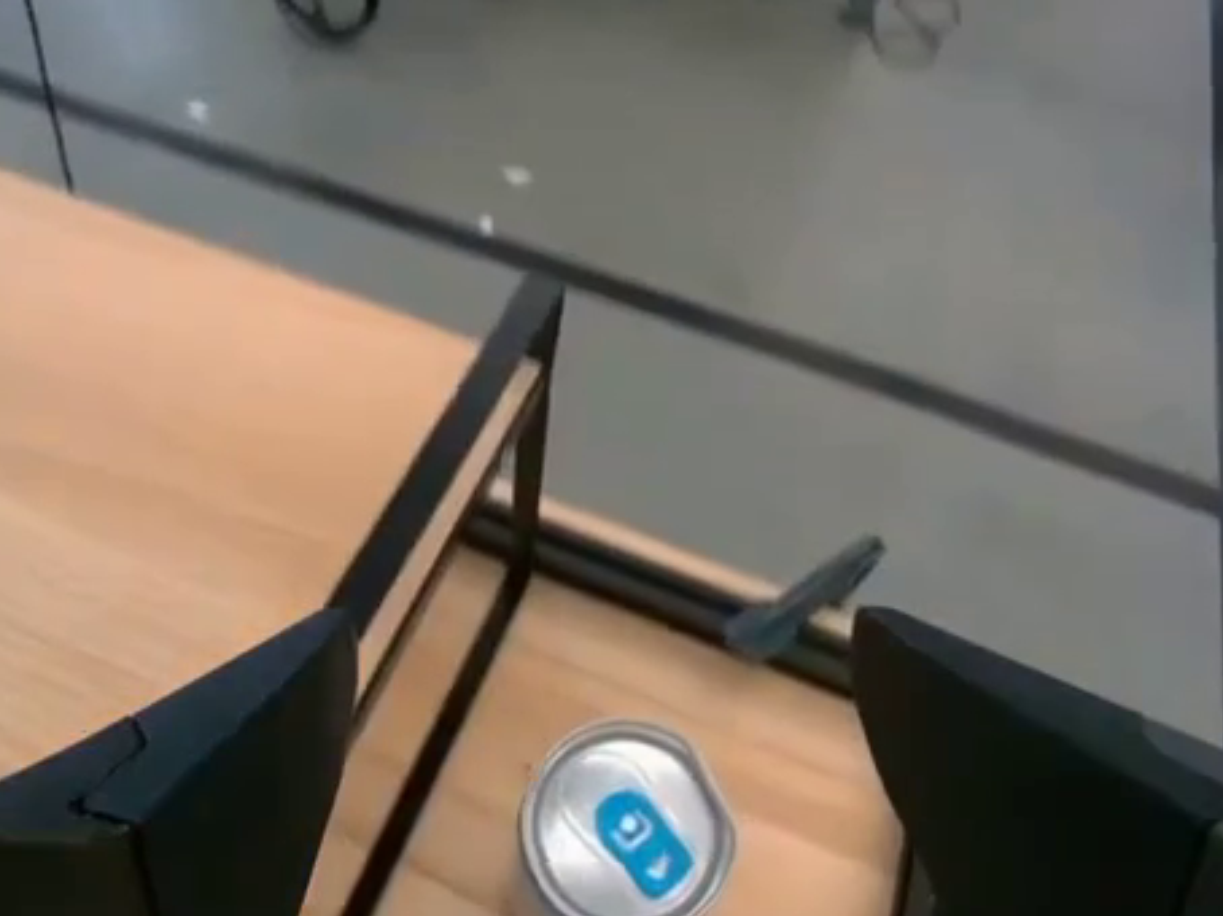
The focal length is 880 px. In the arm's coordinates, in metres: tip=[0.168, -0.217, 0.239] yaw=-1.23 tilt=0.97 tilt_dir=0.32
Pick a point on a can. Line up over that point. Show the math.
Can: at (626, 812)
Where the gripper would land: (560, 864)
Error right in the image ≈ 0.016 m
Error up in the image ≈ 0.011 m
Image right, in the arm's axes = (cos(yaw), sin(yaw)) = (cos(-1.23), sin(-1.23)) = (0.334, -0.942)
Image up, in the arm's axes = (-sin(yaw), cos(yaw)) = (0.942, 0.334)
Move = error right × image right + error up × image up = 0.016 × (0.334, -0.942) + 0.011 × (0.942, 0.334) = (0.016, -0.011) m
New position = tip + move = (0.168, -0.217) + (0.016, -0.011) = (0.184, -0.228) m
Distance to move = √(0.016² + (-0.011)²) = 0.019 m
Lined up to begin with (within 0.02 m)? 0.019 < 0.02, so yes
